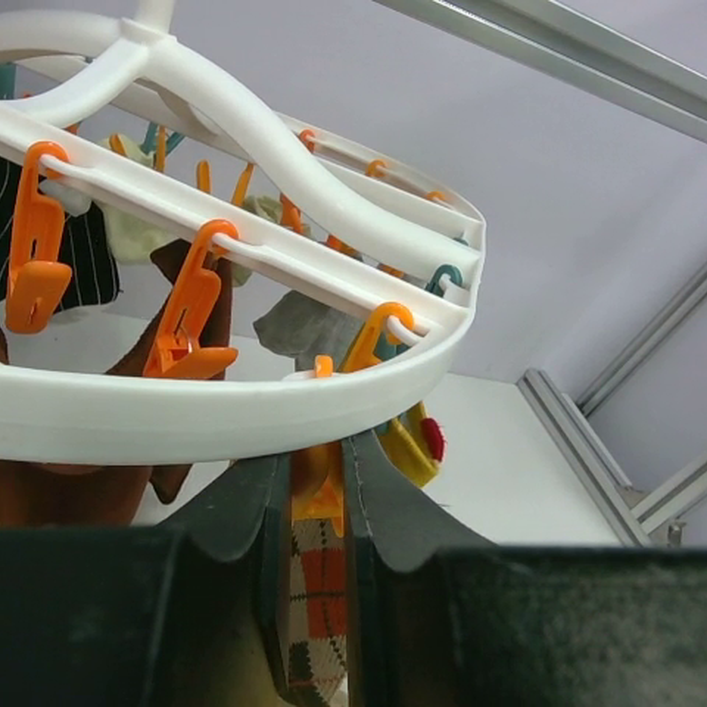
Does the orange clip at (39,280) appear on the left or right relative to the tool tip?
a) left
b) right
a)

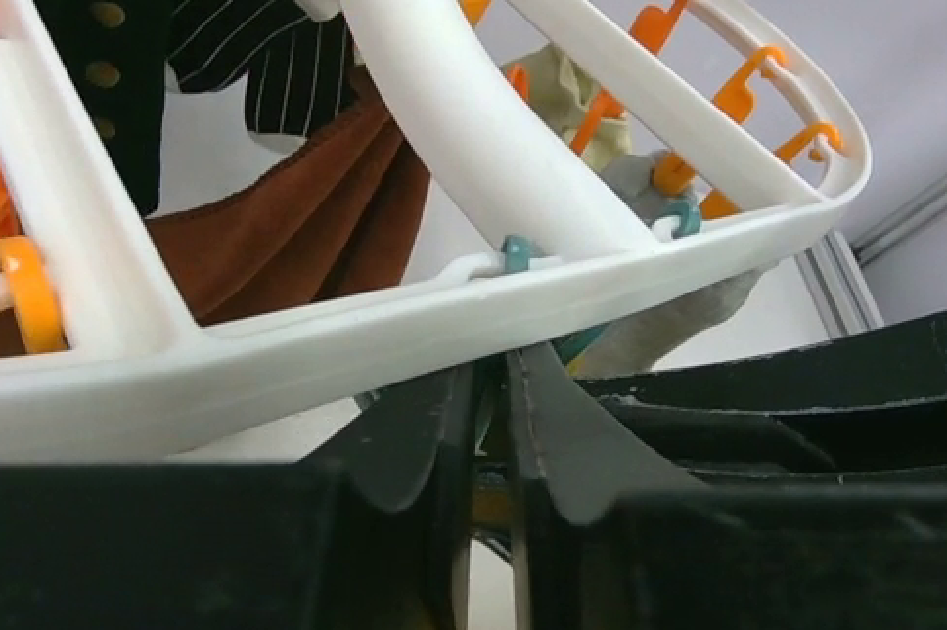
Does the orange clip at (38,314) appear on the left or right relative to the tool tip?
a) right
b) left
b)

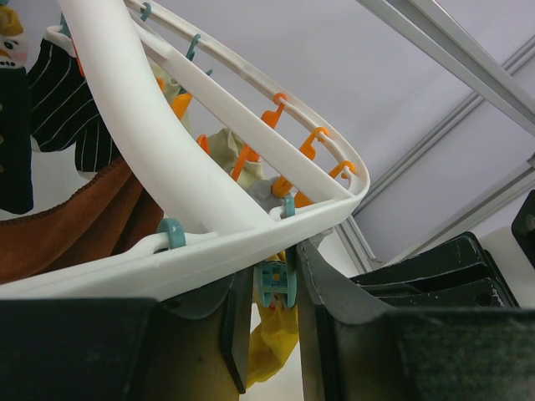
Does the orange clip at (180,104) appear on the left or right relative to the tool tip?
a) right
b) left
b)

